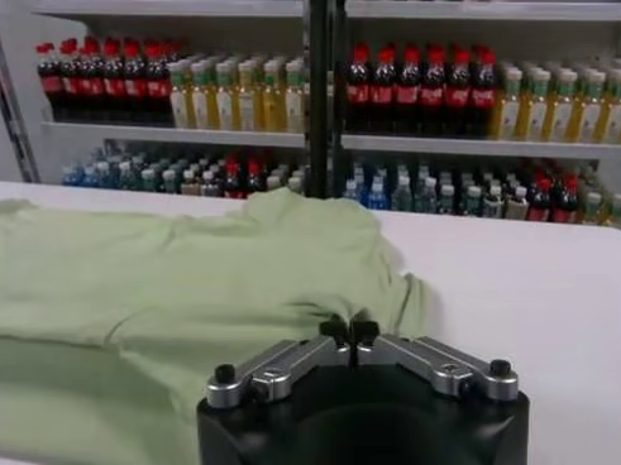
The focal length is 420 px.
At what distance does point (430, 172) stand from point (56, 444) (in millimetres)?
1351

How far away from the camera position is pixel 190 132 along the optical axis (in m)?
1.310

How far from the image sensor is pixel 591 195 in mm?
1183

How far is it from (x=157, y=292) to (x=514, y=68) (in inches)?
47.03

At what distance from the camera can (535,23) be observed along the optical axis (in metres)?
1.322

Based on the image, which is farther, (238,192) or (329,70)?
(238,192)

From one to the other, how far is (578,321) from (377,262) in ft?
0.627

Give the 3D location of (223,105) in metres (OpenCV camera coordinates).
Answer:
(-0.266, -0.390, 1.292)

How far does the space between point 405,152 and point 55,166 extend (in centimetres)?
122.3

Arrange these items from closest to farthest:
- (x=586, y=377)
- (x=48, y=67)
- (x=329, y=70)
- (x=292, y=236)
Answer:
(x=586, y=377), (x=292, y=236), (x=329, y=70), (x=48, y=67)

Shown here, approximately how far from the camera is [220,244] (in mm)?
478

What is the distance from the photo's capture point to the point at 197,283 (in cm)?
40.7

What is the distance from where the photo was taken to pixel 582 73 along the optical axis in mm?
1108

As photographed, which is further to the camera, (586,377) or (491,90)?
(491,90)

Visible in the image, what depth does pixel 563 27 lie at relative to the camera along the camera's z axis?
4.329 feet

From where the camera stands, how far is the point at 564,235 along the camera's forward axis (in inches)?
19.47

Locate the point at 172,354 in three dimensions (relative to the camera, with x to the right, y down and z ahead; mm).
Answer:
(-101, 90, 310)

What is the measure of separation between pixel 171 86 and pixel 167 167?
1.021ft

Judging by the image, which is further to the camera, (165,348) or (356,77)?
(356,77)

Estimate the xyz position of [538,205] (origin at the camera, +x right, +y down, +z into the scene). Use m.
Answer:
(0.696, -0.083, 1.218)

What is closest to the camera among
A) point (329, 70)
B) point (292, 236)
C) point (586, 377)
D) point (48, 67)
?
point (586, 377)

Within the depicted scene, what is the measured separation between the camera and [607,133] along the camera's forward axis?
112.2cm

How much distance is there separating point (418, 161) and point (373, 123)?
0.916 feet
